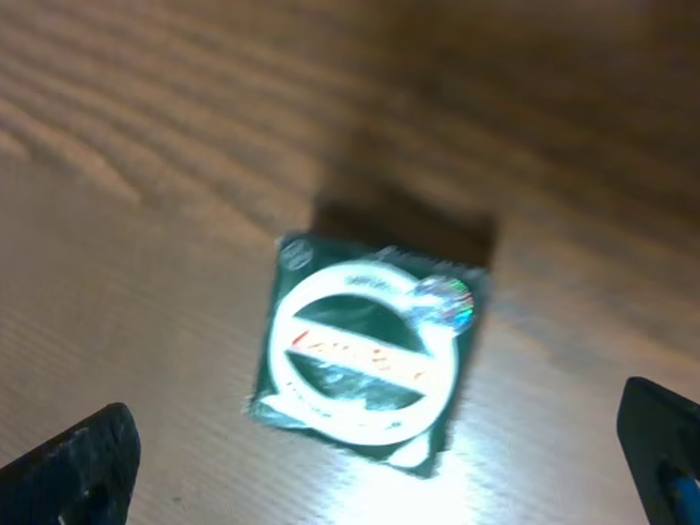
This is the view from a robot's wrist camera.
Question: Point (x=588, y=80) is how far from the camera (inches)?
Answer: 5.5 inches

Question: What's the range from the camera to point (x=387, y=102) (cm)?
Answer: 15.8 centimeters

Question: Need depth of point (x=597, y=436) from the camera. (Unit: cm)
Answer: 14.7 centimeters

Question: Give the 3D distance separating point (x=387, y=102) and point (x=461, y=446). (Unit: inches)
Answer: 4.7 inches

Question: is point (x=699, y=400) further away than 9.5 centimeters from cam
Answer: yes

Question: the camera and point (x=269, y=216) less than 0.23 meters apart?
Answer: yes

